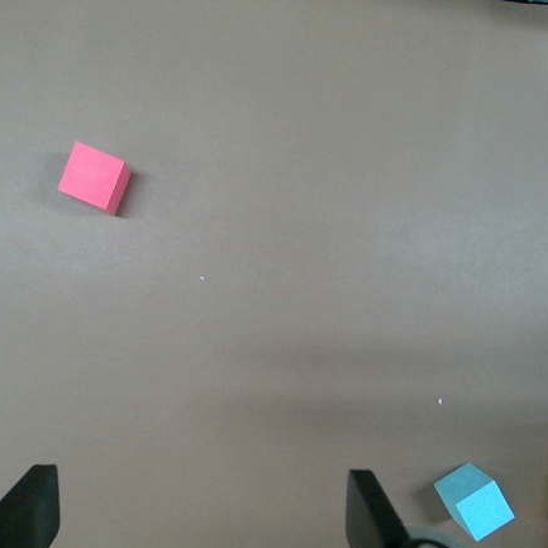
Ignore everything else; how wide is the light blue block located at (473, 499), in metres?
0.067m
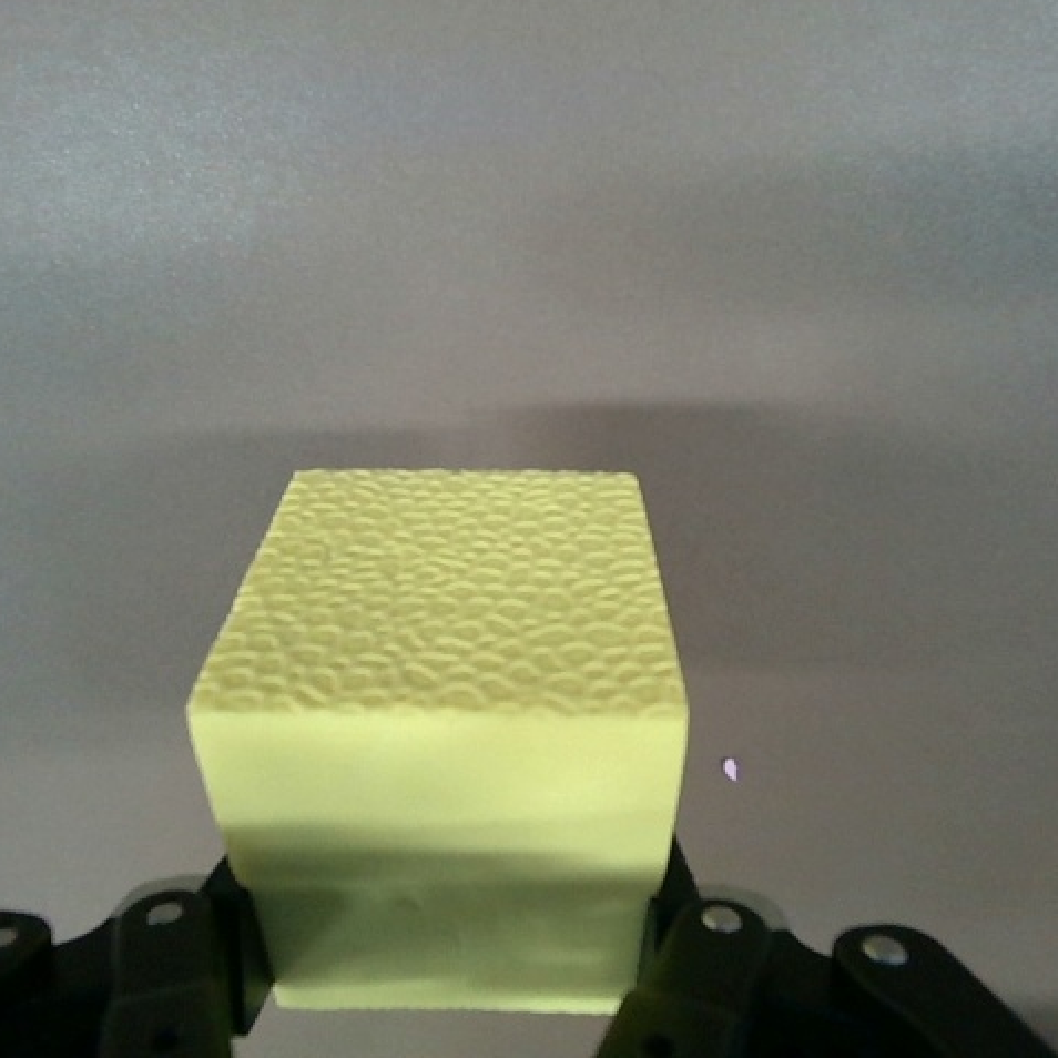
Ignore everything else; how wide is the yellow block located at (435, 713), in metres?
0.059m
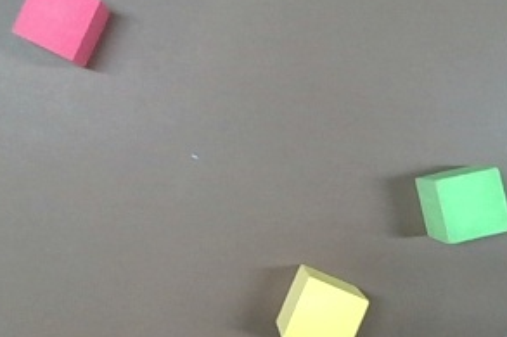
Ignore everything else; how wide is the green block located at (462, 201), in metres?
0.075m
